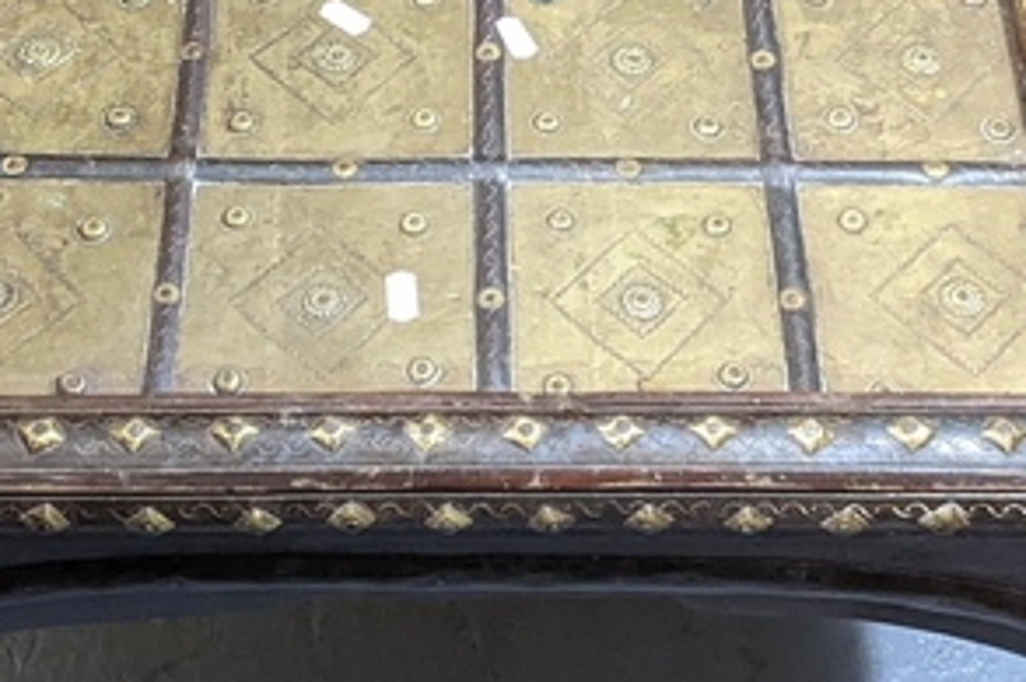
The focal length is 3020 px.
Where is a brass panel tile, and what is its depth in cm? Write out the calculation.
Position in the image: (327, 288)
Edges: (183, 302), (470, 278)
Apparent span = sqrt((470 - 183)^2 + (302 - 278)^2) = 288 px
Real span ≈ 11.5 cm
Depth = focal length * real span / apparent span = 3020 * 11.5 / 288 = 120.6 cm
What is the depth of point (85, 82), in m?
1.27
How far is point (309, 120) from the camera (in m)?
1.26
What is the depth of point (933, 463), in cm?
114.5
